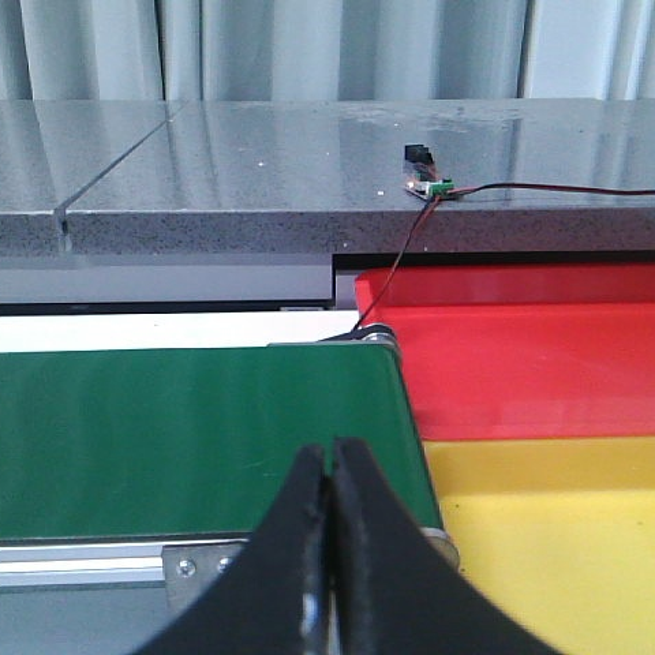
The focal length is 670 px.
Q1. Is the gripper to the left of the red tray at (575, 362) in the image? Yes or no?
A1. yes

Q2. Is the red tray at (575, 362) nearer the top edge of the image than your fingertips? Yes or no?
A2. yes

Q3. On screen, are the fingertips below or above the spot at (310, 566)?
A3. above

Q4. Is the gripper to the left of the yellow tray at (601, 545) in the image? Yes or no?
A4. yes

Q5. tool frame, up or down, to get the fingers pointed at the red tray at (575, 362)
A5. down

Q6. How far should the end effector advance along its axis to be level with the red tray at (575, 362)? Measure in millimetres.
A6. 356 millimetres

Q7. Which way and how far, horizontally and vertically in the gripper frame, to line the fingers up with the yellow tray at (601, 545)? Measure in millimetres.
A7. 135 millimetres right and 156 millimetres down

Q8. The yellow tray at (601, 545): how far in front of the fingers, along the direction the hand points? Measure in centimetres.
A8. 17.3 centimetres

